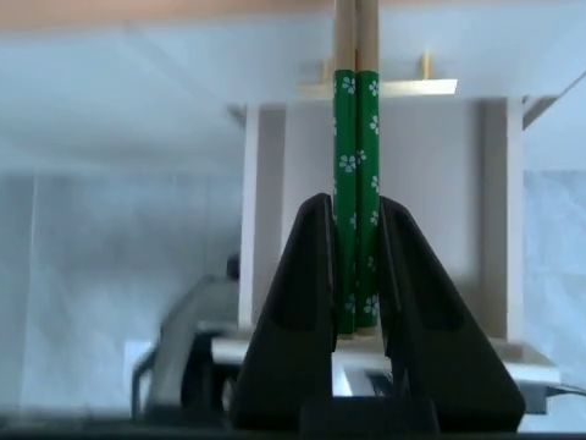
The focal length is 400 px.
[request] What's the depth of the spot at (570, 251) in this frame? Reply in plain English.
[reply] That's 89.0 centimetres.
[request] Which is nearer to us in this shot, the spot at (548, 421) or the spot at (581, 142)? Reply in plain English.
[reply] The spot at (581, 142), by the look of it.
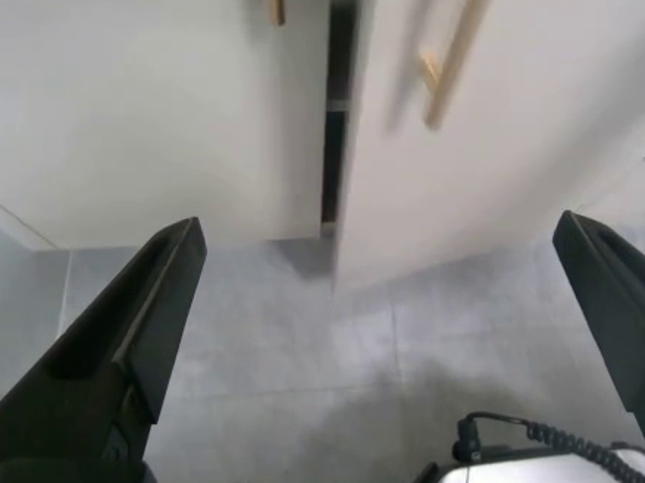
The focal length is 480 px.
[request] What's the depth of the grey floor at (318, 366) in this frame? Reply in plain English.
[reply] That's 77.3 centimetres.
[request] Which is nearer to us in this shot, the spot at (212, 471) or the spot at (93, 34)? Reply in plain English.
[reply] The spot at (93, 34), by the look of it.
